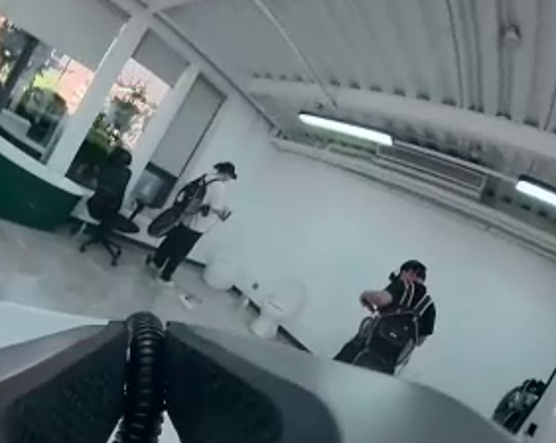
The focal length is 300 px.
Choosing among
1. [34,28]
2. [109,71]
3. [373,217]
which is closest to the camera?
[34,28]

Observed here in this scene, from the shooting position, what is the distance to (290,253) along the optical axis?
4.627m

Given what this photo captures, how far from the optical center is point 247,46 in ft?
10.275

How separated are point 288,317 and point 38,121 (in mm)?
3912

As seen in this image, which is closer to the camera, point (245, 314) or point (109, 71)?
point (109, 71)

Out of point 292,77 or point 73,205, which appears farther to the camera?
point 292,77

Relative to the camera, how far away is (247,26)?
8.923ft

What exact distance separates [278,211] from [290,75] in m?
2.154

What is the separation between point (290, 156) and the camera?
16.725ft

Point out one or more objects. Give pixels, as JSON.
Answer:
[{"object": "hose", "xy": [140, 384]}]

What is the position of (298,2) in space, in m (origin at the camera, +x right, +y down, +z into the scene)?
(0.299, -1.717, 2.148)

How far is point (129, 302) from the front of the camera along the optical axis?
2445mm

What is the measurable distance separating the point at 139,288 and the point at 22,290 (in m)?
1.353

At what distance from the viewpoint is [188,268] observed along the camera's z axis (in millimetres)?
4481

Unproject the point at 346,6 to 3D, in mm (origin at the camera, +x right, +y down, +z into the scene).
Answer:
(622, -1528, 2012)

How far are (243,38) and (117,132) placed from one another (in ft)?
6.235

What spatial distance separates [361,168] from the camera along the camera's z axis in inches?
162.86

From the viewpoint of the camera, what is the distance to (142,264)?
3.418m
